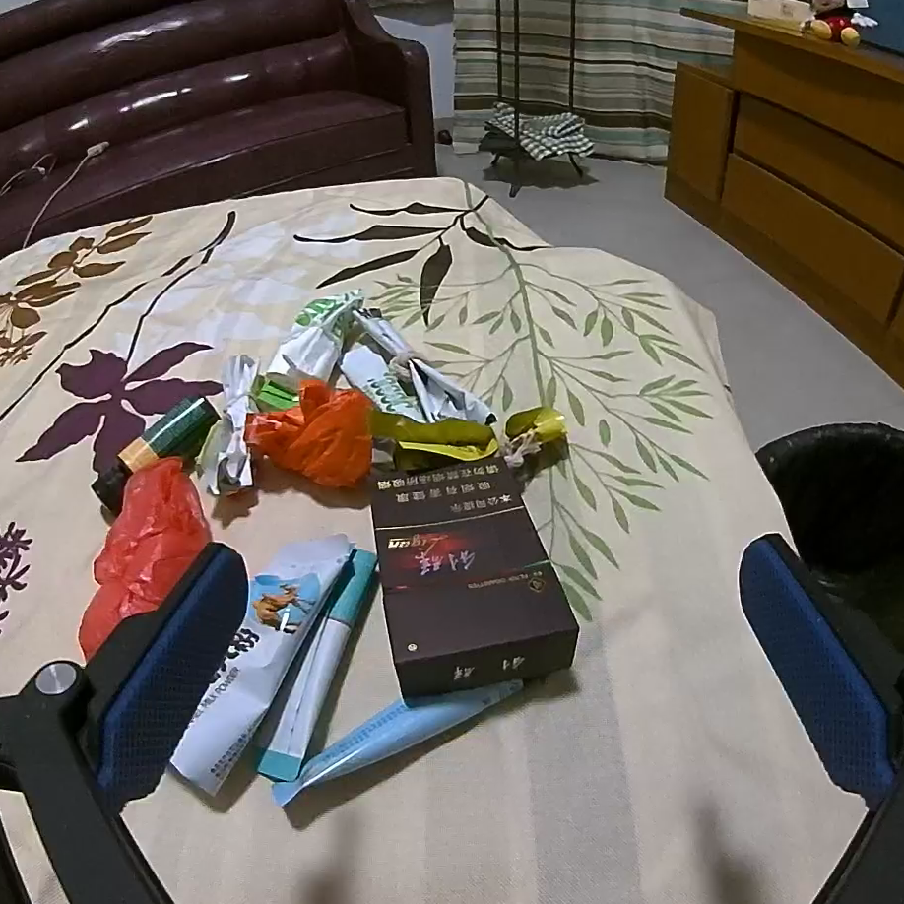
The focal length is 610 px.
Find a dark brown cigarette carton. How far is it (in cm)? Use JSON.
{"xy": [474, 596], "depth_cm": 17.5}
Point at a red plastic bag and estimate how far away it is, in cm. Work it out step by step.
Pixel: (321, 440)
Opposite edges: (301, 474), (324, 384)
Size in the image = √((324 − 301)² + (474 − 384)²) = 93 px
Physical size ≈ 3.9 cm
Distance = focal length × physical size / size in the image = 610 × 3.9 / 93 = 25.6 cm
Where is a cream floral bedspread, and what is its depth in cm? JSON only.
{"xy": [632, 827], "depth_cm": 13.9}
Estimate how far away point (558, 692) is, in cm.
17.7
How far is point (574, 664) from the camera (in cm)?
18.5
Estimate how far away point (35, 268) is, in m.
0.47
